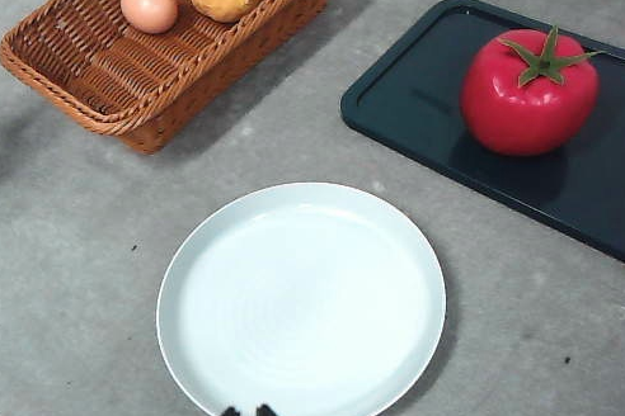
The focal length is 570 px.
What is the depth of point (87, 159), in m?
0.499
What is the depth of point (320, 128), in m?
0.459
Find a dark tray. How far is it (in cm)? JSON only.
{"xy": [426, 99], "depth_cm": 44.5}
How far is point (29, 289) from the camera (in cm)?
44.1
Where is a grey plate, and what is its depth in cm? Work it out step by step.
Pixel: (211, 256)
Endpoints: (164, 275), (439, 338)
Apparent size = sqrt((439 - 164)**2 + (338 - 275)**2) = 282 px
Real size ~ 18.5 cm
Depth = focal length * real size / apparent size = 570 * 18.5 / 282 = 37.4 cm
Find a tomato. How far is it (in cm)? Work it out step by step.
Pixel: (527, 95)
Endpoints: (529, 29), (529, 155)
Apparent size = 155 - 29 = 126 px
Real size ~ 7.9 cm
Depth = focal length * real size / apparent size = 570 * 7.9 / 126 = 35.7 cm
